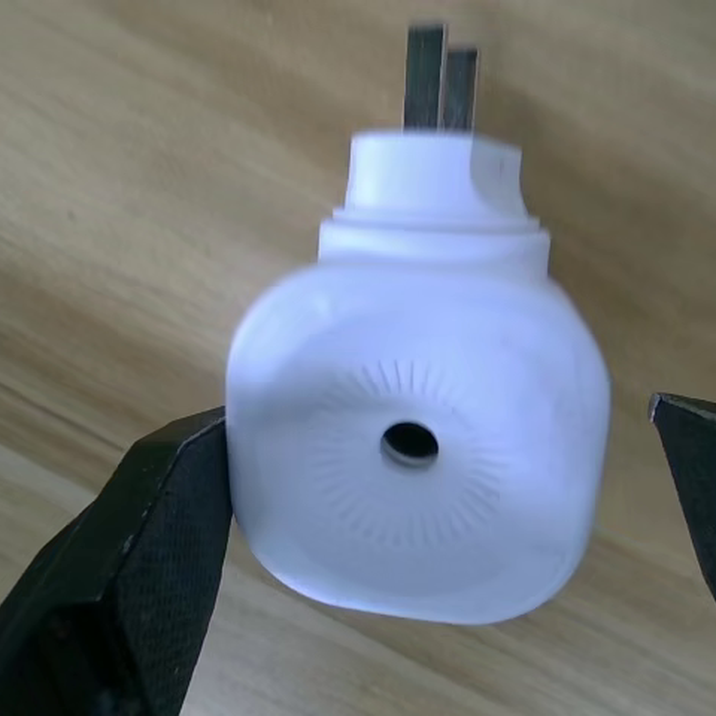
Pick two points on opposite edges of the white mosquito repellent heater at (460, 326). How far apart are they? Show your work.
True size ≈ 4.8 cm
Edges: (257, 301), (593, 343)
Size in the image = sqrt((593 - 257)^2 + (343 - 301)^2) = 339 px
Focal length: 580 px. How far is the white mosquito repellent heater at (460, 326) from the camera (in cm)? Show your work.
Depth = focal length * true size / size in the image = 580 * 4.8 / 339 = 8.2 cm
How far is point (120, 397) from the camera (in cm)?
13.3
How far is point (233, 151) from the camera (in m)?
0.117
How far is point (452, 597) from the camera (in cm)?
8.8
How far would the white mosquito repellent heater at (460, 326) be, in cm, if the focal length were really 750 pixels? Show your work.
Depth = focal length * true size / size in the image = 750 * 4.8 / 339 = 10.6 cm
